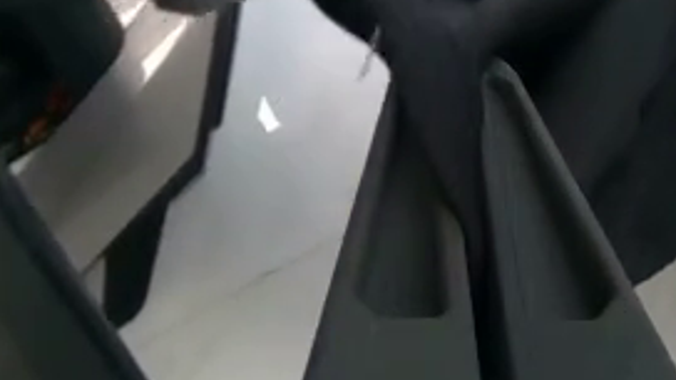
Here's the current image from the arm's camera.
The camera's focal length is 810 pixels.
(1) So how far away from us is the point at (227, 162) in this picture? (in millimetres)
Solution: around 843 mm
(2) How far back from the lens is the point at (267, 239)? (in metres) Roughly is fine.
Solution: around 0.86 m
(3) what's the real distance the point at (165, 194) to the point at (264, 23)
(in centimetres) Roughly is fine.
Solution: around 27 cm
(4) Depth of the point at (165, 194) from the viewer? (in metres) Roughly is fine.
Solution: around 0.61 m
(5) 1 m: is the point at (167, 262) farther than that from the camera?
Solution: no
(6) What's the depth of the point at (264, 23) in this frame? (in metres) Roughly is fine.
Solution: around 0.81 m
